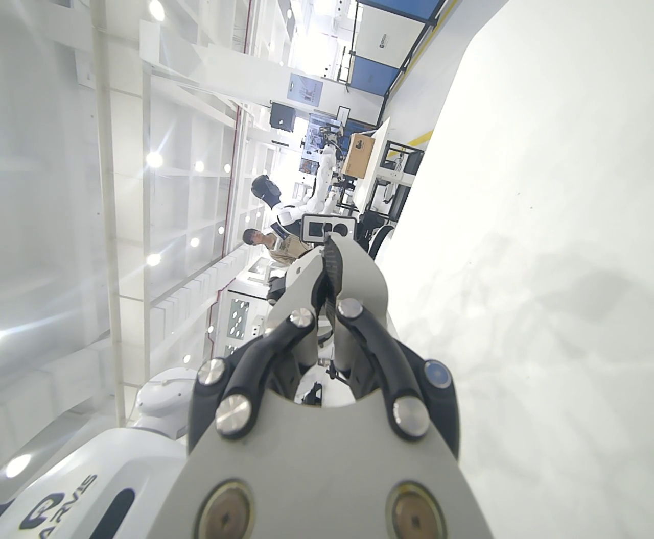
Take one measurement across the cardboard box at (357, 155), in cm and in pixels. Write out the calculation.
Actual size ~ 29.9 cm
Edges: (352, 175), (364, 135)
Size in the image = sqrt((364 - 352)**2 + (175 - 135)**2) = 42 px
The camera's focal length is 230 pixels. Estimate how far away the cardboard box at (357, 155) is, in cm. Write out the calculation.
Depth = focal length * actual size / size in the image = 230 * 29.9 / 42 = 163.7 cm
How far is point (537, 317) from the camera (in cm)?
20.0
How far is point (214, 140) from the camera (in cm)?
446.0
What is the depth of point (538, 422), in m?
0.179
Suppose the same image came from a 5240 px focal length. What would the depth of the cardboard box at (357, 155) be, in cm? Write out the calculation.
Depth = focal length * actual size / size in the image = 5240 * 29.9 / 42 = 3730.4 cm
